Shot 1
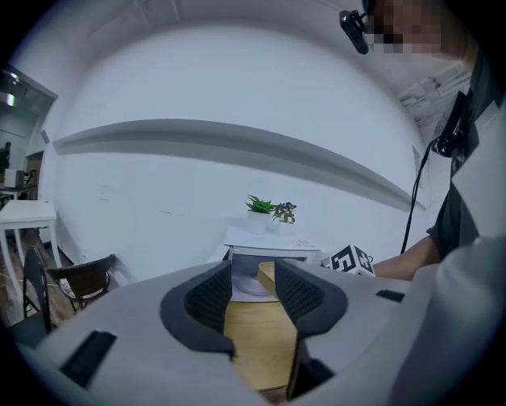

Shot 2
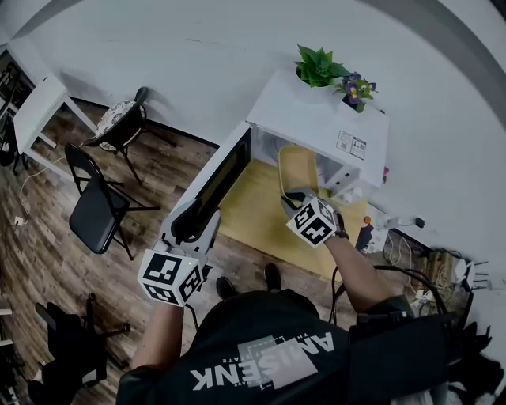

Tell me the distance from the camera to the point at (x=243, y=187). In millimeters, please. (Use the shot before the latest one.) 696
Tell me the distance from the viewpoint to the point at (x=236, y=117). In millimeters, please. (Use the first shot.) 523
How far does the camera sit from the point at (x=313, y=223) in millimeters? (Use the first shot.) 758
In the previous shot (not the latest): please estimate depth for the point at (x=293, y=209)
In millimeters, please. 573
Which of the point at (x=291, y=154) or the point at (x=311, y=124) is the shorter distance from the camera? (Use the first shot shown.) point at (x=311, y=124)
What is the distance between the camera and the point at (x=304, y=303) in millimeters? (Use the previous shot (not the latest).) 61
